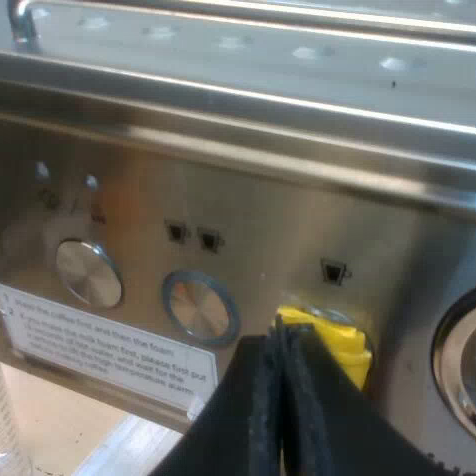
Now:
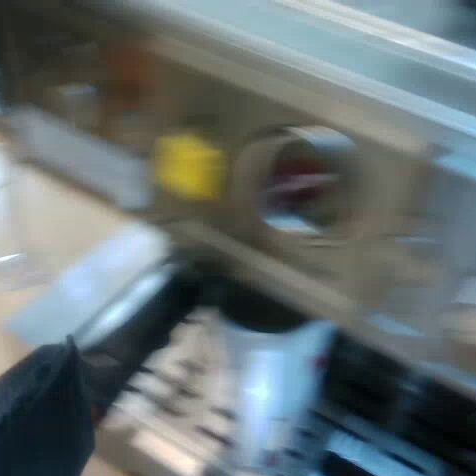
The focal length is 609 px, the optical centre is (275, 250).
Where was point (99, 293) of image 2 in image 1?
out of view
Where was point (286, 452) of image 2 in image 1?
out of view
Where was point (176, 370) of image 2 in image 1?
out of view
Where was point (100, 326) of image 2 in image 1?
out of view
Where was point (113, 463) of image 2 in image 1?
out of view
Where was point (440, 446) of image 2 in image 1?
out of view
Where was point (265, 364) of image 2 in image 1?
out of view
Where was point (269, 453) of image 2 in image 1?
out of view
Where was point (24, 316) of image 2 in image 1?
out of view
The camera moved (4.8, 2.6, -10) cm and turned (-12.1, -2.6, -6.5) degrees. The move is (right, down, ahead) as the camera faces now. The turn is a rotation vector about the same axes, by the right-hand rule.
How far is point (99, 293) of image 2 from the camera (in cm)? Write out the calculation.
Match in image 1: out of view, so can't triangulate
Estimated depth: about 46.2 cm
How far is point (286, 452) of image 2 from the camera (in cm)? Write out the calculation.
Match in image 1: out of view, so can't triangulate
Estimated depth: about 38.2 cm
